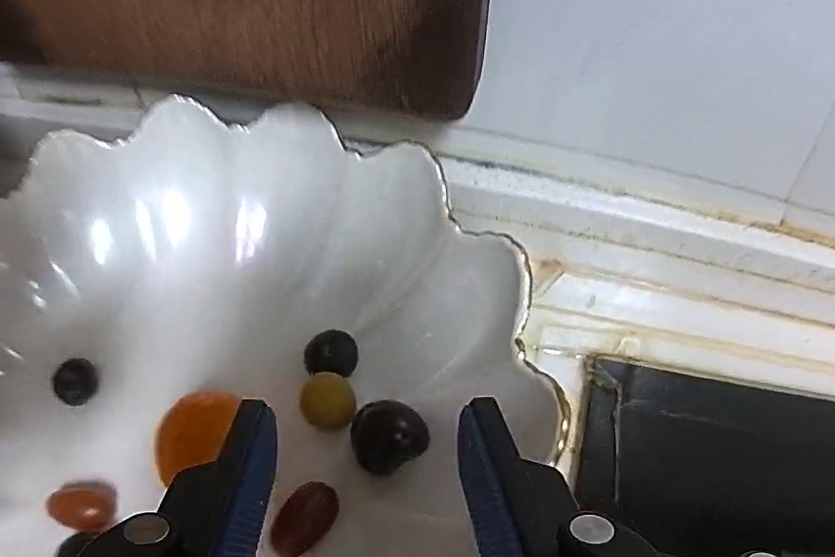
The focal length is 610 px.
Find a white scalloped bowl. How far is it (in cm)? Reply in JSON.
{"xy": [182, 206], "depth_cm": 28.6}
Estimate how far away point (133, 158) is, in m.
0.28
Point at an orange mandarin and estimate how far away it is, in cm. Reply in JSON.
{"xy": [197, 433], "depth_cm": 20.4}
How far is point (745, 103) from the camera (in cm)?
20.6
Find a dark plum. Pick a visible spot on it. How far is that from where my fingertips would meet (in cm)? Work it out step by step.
Where the fingertips would meet: pixel (370, 418), depth ≈ 12.9 cm
Dark plum: pixel (390, 436), depth ≈ 21.3 cm
Ahead = object depth − fingertip depth = 21.3 − 12.9 = 8.4 cm
Right of the fingertips ≈ 0.8 cm
Down from the fingertips ≈ 3.1 cm
Distance = √(ahead² + right² + down²) = √(8.4² + 0.8² + 3.1²) = 9.0 cm
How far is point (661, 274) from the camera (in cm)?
27.3
